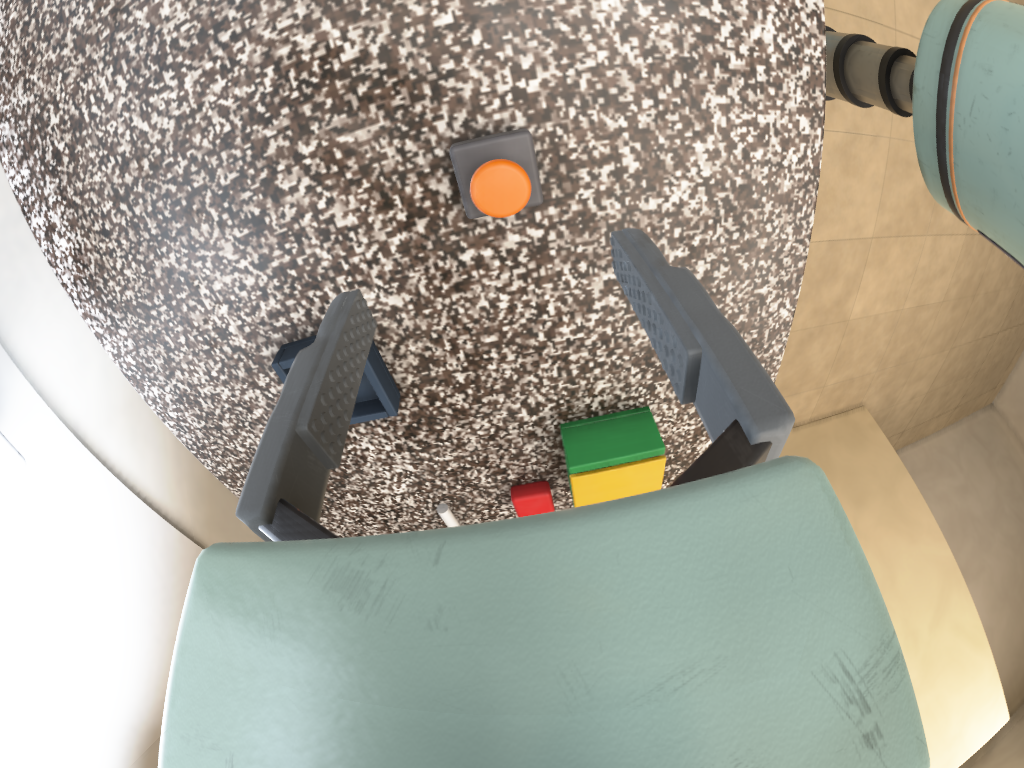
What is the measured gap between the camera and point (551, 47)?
0.680ft

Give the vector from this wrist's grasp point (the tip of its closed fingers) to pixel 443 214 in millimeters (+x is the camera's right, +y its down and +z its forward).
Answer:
(-41, -88, 154)

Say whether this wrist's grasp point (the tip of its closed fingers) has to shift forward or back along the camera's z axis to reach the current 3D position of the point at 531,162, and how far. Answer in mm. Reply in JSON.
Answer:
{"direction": "forward", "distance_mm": 117}

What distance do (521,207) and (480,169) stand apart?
3.4 cm

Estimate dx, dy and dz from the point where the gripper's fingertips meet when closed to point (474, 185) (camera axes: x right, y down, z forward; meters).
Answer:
(-0.014, -0.081, 0.094)

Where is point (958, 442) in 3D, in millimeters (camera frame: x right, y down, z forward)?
(4243, 556, 2357)

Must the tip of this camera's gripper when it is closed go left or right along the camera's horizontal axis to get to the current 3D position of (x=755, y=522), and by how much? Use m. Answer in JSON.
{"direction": "right", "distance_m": 0.033}

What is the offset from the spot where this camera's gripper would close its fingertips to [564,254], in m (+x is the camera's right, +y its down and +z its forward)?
(0.049, -0.067, 0.184)

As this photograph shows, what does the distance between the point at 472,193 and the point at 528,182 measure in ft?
0.11

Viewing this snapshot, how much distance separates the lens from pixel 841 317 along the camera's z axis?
60.77 inches

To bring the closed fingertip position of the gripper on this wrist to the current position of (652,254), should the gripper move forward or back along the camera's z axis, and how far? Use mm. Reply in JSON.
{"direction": "back", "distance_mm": 24}

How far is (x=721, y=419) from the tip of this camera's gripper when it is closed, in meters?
0.09

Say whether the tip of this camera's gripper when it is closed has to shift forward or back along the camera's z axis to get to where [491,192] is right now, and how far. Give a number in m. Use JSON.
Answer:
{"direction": "forward", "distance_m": 0.097}

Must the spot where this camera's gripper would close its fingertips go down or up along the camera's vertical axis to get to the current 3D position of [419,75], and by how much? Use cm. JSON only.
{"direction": "up", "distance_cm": 16.3}

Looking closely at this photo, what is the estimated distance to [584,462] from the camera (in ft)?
1.33

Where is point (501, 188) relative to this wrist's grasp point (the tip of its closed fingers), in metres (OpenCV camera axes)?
(0.002, -0.079, 0.096)

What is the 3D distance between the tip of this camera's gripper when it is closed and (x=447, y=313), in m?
0.22

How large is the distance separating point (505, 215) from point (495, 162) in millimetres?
34

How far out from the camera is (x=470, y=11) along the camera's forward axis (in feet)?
0.61

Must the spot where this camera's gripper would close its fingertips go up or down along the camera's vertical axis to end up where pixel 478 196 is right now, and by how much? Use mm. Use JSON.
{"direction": "up", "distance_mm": 75}
